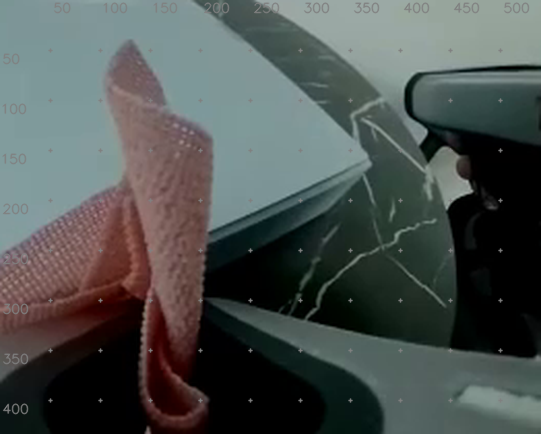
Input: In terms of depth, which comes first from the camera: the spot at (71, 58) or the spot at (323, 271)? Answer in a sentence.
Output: I'd say the spot at (71, 58).
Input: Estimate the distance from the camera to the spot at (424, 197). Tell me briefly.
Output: Close to 13.6 inches.
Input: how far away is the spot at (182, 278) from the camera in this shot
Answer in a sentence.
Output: It's roughly 3.4 inches from the lens.
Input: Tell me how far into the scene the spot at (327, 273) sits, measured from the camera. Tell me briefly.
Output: Close to 8.7 inches.
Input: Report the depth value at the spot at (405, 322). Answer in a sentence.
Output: That's 9.1 inches.
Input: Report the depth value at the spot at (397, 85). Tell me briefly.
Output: About 32.1 inches from the camera.
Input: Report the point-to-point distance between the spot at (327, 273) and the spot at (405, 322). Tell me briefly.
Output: roughly 2.8 inches
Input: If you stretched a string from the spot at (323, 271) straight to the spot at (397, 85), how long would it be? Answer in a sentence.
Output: My estimate is 30.4 inches.
